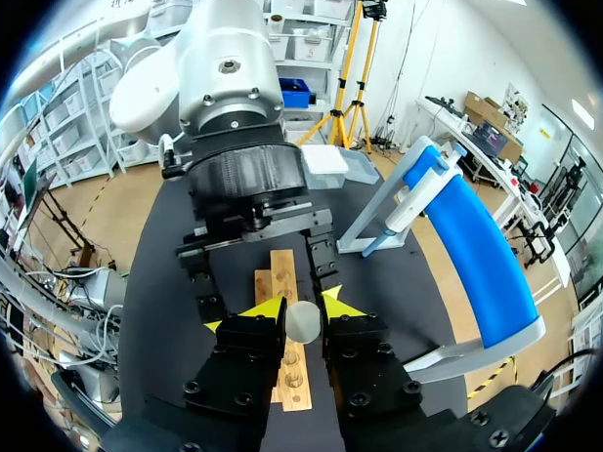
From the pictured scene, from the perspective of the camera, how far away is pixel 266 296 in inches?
13.40

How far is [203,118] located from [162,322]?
36.3cm

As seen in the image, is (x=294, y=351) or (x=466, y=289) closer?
(x=466, y=289)

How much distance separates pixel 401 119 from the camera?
2.202 metres

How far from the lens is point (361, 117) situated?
2079 millimetres

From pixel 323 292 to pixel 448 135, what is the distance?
329.1cm

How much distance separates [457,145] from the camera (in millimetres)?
165

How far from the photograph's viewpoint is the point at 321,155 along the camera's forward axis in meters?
0.538

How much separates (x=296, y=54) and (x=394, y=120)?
1.614m

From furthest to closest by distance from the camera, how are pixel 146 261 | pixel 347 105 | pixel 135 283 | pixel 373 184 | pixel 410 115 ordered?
pixel 410 115 → pixel 347 105 → pixel 373 184 → pixel 146 261 → pixel 135 283

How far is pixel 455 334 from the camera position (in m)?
0.959

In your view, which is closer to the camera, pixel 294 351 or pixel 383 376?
pixel 383 376

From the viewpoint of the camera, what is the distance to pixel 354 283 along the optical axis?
384 millimetres

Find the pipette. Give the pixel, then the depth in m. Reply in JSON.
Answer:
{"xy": [407, 208], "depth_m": 0.232}

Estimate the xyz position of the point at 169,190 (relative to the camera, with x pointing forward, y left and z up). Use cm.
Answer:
(50.3, 38.2, 10.0)

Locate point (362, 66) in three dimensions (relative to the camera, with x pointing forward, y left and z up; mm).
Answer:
(1624, -634, 1674)

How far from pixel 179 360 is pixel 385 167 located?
2348 mm

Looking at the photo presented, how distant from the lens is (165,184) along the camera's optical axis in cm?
51.9
